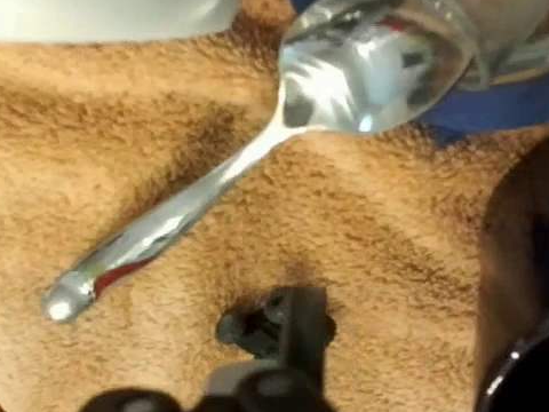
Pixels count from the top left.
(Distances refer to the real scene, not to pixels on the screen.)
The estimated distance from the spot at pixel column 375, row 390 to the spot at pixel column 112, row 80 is 0.145 m.
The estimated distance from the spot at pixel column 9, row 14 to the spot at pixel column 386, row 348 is 0.178 m.
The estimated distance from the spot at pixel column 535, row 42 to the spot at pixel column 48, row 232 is 0.182 m.
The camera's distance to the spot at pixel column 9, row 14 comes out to 0.174 m.
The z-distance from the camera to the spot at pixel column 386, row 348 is 0.297 m.
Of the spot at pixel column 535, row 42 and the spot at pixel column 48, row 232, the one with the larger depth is the spot at pixel column 48, row 232.
